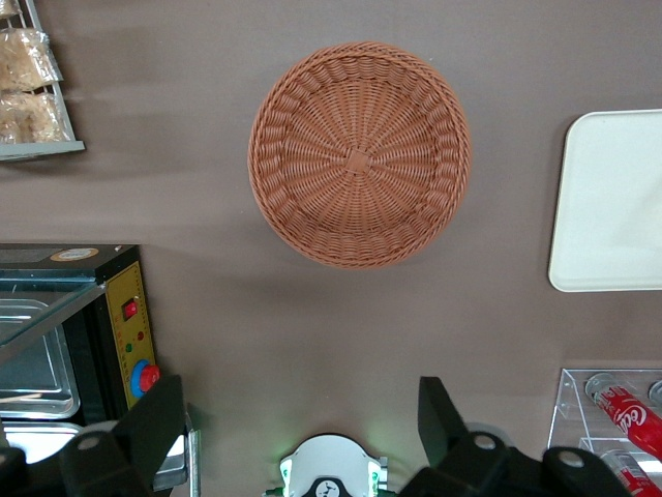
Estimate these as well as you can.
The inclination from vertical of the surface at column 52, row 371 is 81 degrees.
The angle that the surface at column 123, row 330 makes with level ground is 90 degrees.
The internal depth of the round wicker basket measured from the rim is 2in.
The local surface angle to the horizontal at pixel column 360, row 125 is 1 degree.
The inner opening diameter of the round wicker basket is 11in.
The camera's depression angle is 73 degrees.
